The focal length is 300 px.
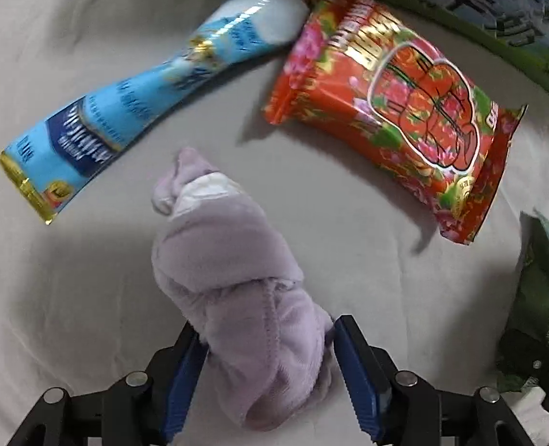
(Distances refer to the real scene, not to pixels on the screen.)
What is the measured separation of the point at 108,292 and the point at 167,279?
0.120 ft

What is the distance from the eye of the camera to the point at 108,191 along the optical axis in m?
0.10

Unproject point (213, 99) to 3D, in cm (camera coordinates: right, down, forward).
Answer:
(-2.2, -4.6, 10.1)

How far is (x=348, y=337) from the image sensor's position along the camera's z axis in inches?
3.53

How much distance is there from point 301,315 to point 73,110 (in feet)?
0.34

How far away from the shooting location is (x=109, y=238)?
0.327 ft

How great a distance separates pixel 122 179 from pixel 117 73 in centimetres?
4.3

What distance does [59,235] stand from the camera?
0.10m

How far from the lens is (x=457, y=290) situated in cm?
11.1

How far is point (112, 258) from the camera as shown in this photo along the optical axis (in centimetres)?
10.0

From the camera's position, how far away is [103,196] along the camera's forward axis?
3.89 inches

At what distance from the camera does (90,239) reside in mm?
99

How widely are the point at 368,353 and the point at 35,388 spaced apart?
0.16 metres

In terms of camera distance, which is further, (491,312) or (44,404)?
(491,312)

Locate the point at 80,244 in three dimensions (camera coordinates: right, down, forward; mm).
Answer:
(-77, 7, 99)
